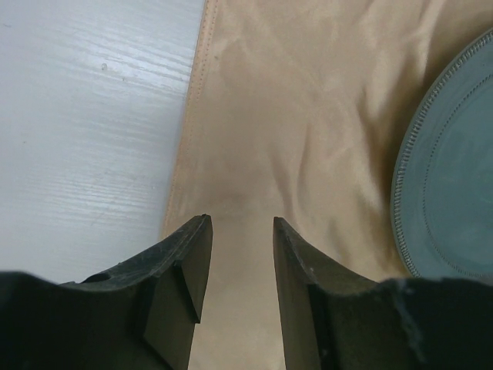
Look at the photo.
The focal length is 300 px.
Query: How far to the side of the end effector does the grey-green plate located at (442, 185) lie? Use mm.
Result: 141 mm to the right
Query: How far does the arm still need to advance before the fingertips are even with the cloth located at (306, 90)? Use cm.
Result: 8.2 cm
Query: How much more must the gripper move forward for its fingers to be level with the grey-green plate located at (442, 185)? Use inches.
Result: 2.2 in
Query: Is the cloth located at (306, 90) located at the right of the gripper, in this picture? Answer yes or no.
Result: yes
